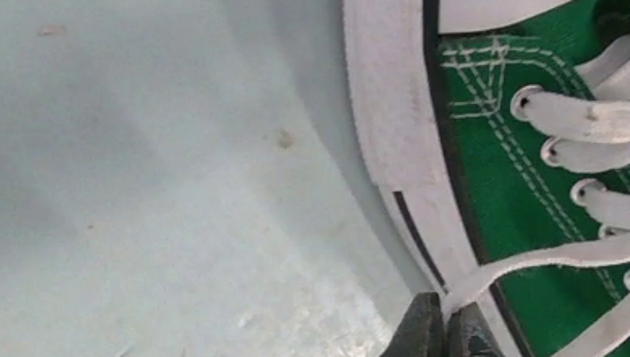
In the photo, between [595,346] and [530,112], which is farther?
[530,112]

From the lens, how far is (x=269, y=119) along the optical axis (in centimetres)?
16.8

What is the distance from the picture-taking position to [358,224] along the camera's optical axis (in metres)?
0.19

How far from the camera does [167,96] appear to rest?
0.501 feet

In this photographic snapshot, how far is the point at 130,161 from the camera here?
5.91 inches

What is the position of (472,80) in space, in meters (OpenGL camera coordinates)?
(0.037, 0.023, -0.161)

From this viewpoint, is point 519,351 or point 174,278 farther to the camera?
point 519,351

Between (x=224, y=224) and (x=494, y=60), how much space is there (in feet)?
0.24

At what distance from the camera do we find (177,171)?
0.16m

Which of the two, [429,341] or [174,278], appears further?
[174,278]

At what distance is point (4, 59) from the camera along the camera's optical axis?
0.442ft

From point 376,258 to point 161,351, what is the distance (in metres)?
0.06

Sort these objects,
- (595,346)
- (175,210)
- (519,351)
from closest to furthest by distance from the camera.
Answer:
(595,346) → (175,210) → (519,351)

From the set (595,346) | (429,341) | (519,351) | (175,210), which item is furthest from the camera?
(519,351)

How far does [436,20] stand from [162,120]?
0.204 ft

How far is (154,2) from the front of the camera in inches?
5.87

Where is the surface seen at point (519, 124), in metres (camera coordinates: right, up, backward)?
(0.051, 0.014, -0.169)

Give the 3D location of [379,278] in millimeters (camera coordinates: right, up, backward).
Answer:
(19, -28, -196)

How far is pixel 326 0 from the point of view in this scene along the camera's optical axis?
173mm

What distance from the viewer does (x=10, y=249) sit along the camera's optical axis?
0.456 feet

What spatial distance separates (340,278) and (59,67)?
8.5 cm
